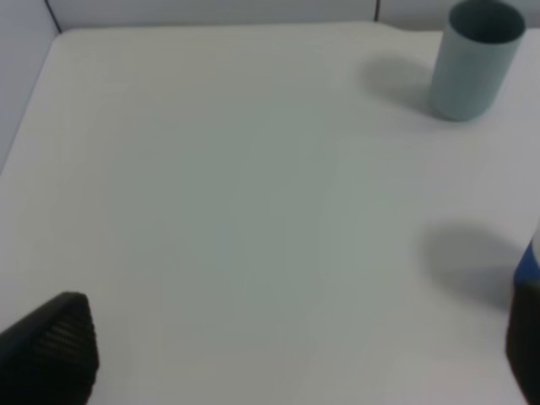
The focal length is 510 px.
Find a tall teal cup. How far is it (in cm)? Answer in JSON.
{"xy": [476, 58], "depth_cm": 46.9}
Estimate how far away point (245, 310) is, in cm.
40.6
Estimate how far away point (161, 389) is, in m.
0.370
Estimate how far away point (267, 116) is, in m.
0.538
